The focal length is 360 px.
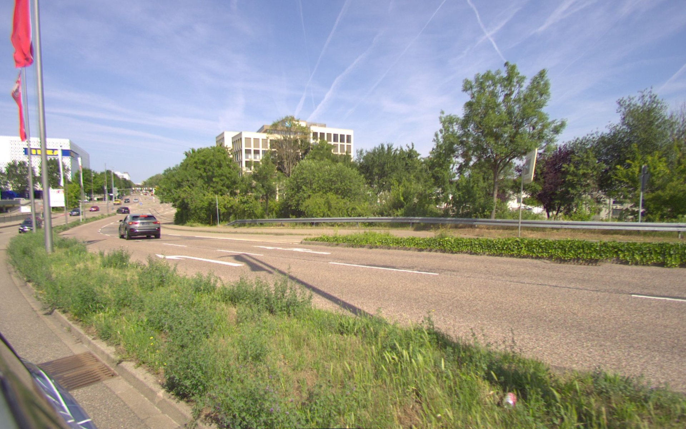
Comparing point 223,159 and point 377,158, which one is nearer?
point 377,158

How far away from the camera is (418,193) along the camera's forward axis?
82.5 feet

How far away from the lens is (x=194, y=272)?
28.4 ft

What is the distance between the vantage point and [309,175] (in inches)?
1387

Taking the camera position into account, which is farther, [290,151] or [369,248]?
[290,151]

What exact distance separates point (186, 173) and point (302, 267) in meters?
53.9

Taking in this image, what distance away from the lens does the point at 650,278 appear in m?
6.45

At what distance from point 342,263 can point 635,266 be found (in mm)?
6604

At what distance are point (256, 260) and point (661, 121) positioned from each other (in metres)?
36.6

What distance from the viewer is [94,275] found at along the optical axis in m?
8.07

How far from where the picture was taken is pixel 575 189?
31.9 metres

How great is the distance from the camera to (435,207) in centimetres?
2542

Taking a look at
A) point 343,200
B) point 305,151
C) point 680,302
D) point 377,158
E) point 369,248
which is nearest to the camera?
point 680,302

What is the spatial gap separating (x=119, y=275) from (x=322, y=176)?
27.1m

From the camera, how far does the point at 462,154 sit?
20.4m

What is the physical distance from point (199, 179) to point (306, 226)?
3753cm

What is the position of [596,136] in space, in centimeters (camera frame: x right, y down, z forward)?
(2587, -745, 3558)

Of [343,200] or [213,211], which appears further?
[213,211]

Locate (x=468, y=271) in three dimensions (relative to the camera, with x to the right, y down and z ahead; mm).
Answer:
(2876, 1234, 7812)

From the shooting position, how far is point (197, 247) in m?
16.7

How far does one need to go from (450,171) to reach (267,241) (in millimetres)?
16573

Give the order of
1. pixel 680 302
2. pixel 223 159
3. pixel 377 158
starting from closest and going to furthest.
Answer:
1. pixel 680 302
2. pixel 377 158
3. pixel 223 159

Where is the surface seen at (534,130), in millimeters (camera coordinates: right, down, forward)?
(8836, -3612, 16015)
